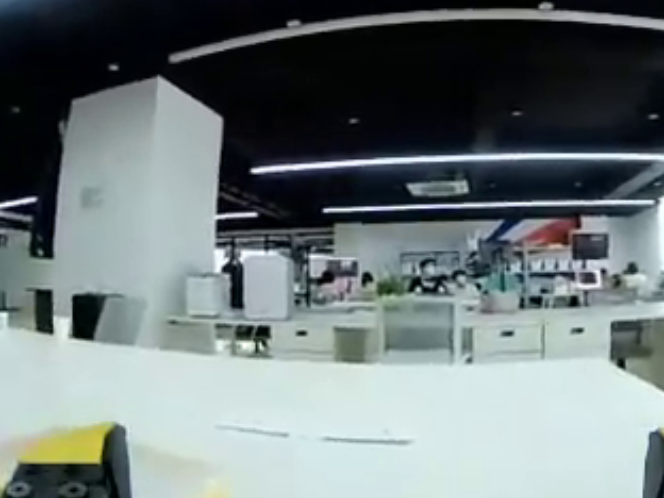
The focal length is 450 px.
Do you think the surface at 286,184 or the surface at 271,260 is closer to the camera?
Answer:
the surface at 271,260
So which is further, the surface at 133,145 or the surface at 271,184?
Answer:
the surface at 271,184
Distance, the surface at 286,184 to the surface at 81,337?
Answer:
about 3.42m
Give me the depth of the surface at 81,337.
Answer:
about 2.73m
